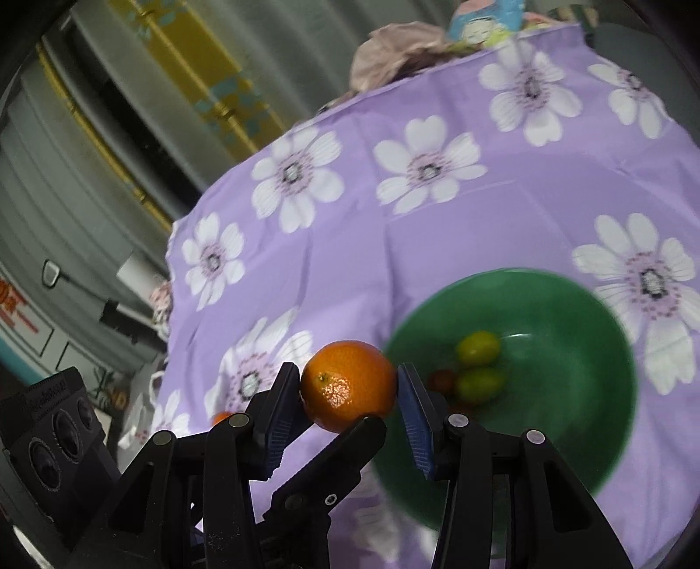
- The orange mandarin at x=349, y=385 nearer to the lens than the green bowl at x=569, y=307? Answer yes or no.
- Yes.
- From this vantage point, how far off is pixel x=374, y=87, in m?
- 0.436 meters.
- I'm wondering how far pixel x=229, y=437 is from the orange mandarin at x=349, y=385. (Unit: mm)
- 52 millimeters.
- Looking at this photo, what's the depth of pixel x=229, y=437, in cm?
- 6.5 centimeters.
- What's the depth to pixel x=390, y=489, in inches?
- 5.5 inches.
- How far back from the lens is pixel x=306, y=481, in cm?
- 7.5 centimeters.
